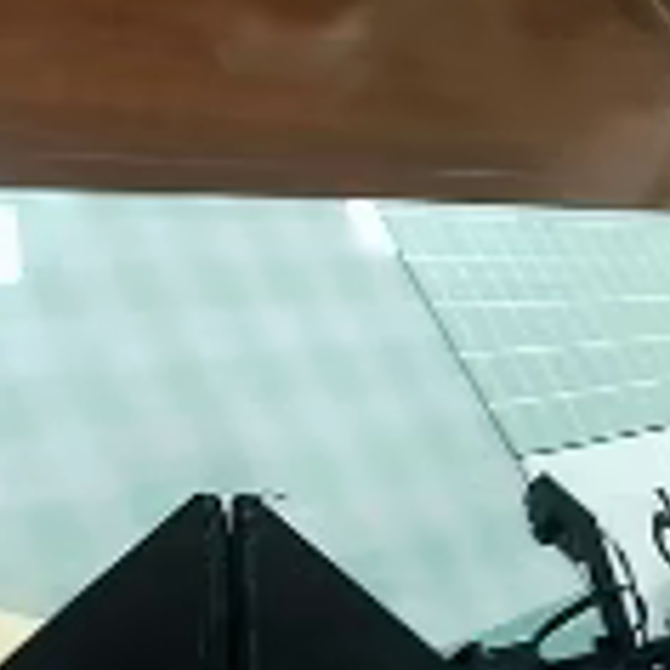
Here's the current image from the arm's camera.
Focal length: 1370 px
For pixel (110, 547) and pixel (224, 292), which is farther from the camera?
Pixel (224, 292).
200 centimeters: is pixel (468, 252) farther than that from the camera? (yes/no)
No.
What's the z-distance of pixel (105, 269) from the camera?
89.2 centimeters.
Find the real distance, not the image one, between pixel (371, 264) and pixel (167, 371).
29.5 centimeters.
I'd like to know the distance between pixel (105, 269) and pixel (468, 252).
45.2 centimeters.
